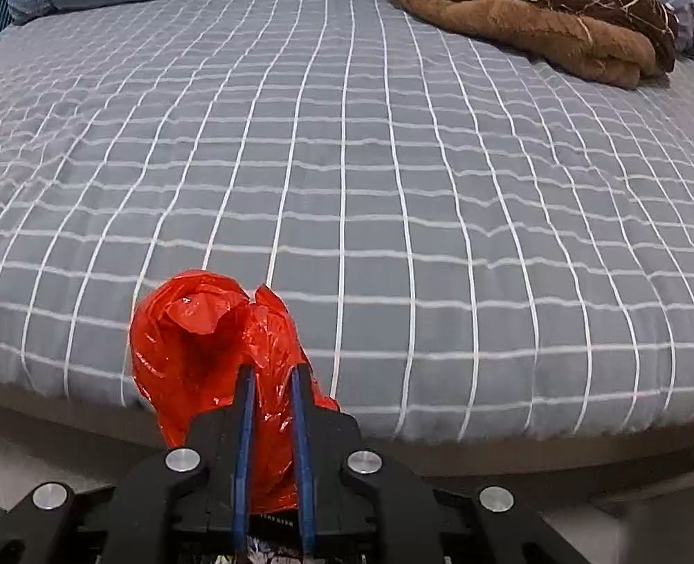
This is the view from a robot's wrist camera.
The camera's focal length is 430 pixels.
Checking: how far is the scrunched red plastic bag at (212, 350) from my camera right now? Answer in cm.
11.5

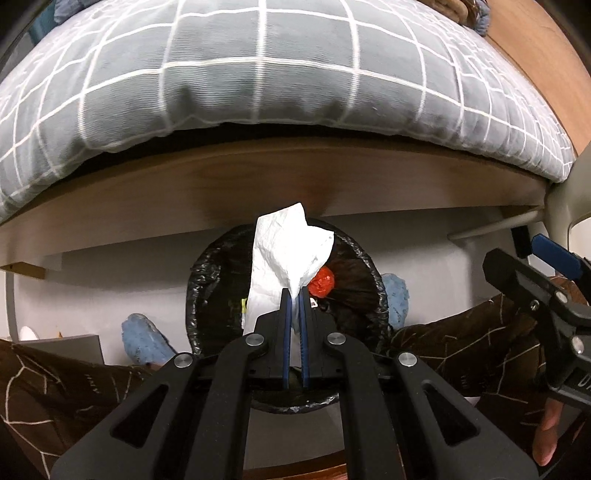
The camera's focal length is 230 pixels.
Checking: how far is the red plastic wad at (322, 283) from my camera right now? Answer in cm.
40.0

